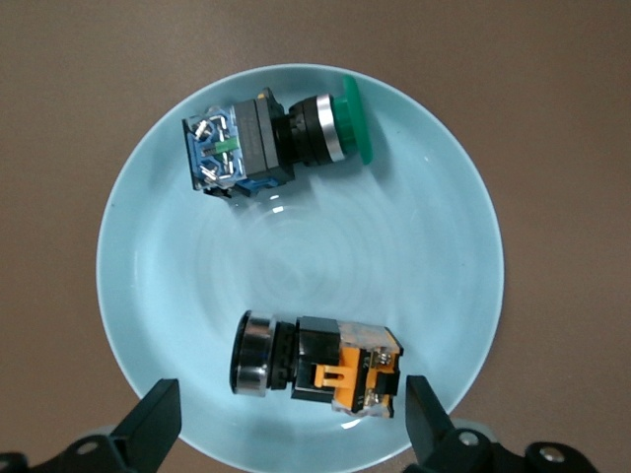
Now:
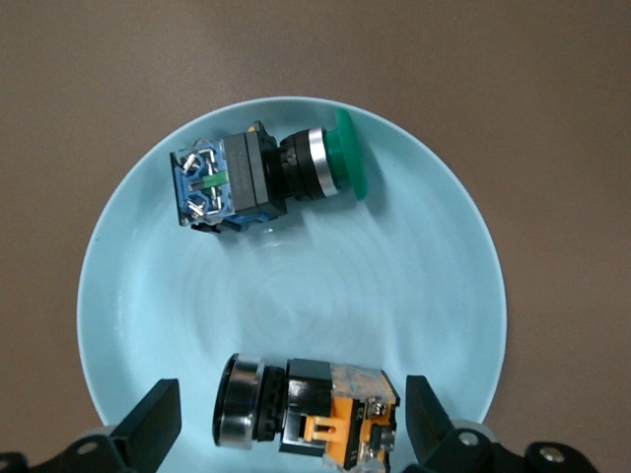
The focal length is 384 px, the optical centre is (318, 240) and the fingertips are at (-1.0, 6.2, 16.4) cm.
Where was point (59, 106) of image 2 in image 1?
[69, 76]
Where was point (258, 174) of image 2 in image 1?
[268, 140]
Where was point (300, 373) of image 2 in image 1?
[309, 328]
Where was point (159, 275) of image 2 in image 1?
[173, 239]
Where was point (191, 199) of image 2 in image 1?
[204, 164]
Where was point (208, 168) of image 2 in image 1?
[219, 134]
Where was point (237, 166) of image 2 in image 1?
[247, 131]
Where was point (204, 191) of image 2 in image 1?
[216, 156]
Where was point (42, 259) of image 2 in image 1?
[60, 225]
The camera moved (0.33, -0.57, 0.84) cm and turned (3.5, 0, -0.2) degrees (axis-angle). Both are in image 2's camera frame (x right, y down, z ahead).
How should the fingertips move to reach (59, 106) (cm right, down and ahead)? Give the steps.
Same point in image 1: (69, 76)
Lens distortion: small
Corrected for the turn = (69, 76) rotated by (-3.5, 0, 0.2) degrees = (75, 102)
Parallax in x = 75 - 59 = 16 px
Pixels from centre = 75 - 318 = -243 px
Depth = (focal length * move right - pixels from centre * move ahead) / parallax = (384 * 0.33 - (-243) * 0.84) / 16 = (126.72 - (-204.12)) / 16 = 330.84 / 16 = 20.7 cm
Right of the camera ≈ -14.2 cm
Down from the camera ≈ -7.3 cm
From the fingertips = (right, down, depth) - fingertips = (-14.2, -7.3, 20.7) - (-1.0, 6.2, 16.4) = (-13.2, -13.5, 4.3) cm
Would the fingertips close on that exact spot? no
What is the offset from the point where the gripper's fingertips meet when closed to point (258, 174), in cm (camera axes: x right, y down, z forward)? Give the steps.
Same point in image 1: (268, 140)
Lens distortion: small
Corrected for the turn = (268, 140) rotated by (-3.5, 0, 0.2) degrees = (269, 165)
Parallax in x = 269 - 258 = 11 px
Pixels from centre = 269 - 318 = -49 px
Depth = (focal length * move right - pixels from centre * move ahead) / parallax = (384 * 0.33 - (-49) * 0.84) / 11 = (126.72 - (-41.16)) / 11 = 167.88 / 11 = 15.3 cm
Right of the camera = (x - centre x) * depth / focal length = (258 - 318) * 15.3 / 384 = -2.4 cm
Down from the camera = (y - centre y) * depth / focal length = (174 - 240) * 15.3 / 384 = -2.6 cm
From the fingertips = (right, down, depth) - fingertips = (-2.4, -2.6, 15.3) - (-1.0, 6.2, 16.4) = (-1.4, -8.8, -1.1) cm
Would the fingertips close on that exact spot? no
